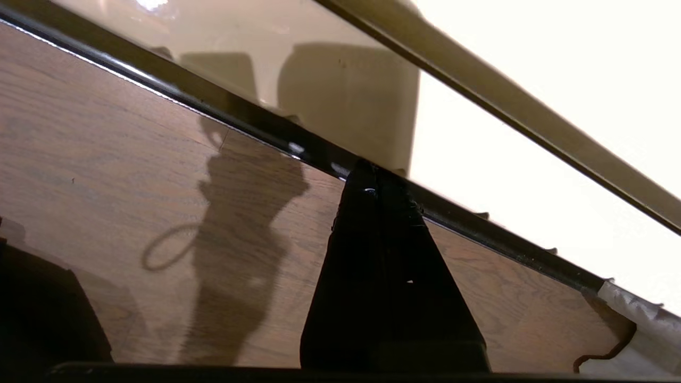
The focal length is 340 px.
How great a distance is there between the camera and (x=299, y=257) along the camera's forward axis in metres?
0.51

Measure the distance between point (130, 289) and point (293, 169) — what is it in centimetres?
27.7

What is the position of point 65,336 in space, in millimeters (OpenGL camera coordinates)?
(-372, -195, -460)

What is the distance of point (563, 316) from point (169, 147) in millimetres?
766

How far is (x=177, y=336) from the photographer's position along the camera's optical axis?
1.629 ft

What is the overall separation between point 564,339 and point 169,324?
2.405ft

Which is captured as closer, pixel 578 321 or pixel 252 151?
pixel 252 151

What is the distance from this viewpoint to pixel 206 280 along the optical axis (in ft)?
1.61

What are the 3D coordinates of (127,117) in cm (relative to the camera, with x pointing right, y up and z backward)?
(-27.4, 9.6, -43.9)

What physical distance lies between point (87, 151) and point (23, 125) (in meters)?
0.07

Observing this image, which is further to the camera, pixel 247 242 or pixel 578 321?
pixel 578 321

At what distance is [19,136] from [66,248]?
0.15 meters

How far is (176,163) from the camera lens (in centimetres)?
46.0

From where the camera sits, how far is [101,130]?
0.44 meters

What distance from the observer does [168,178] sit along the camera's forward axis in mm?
461

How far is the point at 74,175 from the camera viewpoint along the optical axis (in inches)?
17.29

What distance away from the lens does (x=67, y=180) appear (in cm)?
43.8

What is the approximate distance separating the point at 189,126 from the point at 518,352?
70.7 centimetres

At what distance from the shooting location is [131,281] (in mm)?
466

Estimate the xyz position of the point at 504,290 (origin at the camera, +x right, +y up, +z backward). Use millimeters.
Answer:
(295, -177, -617)
